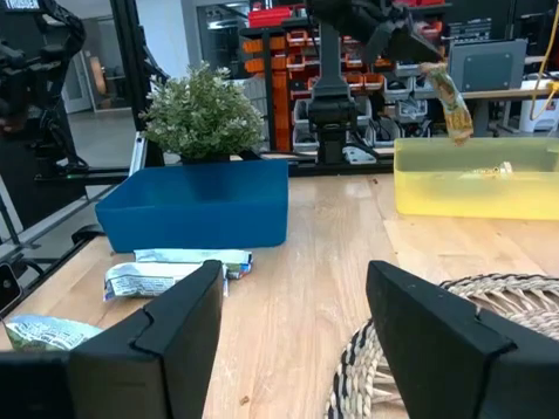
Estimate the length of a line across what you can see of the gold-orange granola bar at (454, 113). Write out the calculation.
Physical size ≈ 12.9 cm
Edge pixels: (433, 63), (466, 141)
Size in pixels = √((466 − 433)² + (141 − 63)²) = 85 px
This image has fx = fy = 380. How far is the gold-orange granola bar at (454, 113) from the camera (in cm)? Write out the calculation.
Distance = focal length × physical size / size in pixels = 380 × 12.9 / 85 = 57.7 cm
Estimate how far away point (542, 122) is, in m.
3.401
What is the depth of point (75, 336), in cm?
31.8
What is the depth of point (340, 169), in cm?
72.2
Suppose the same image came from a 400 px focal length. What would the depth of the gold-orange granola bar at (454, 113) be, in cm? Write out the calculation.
Distance = focal length × physical size / size in pixels = 400 × 12.9 / 85 = 60.7 cm
